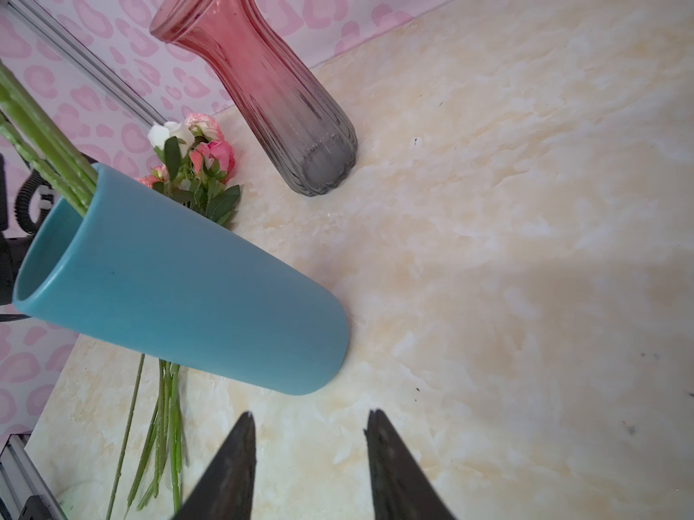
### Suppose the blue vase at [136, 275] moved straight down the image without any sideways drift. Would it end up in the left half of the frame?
Yes

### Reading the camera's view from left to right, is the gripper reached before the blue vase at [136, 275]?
No

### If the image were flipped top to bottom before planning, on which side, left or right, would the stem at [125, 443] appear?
Left

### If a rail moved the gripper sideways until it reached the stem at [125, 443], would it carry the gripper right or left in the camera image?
Left

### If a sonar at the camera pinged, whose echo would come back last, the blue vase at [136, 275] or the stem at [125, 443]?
The stem

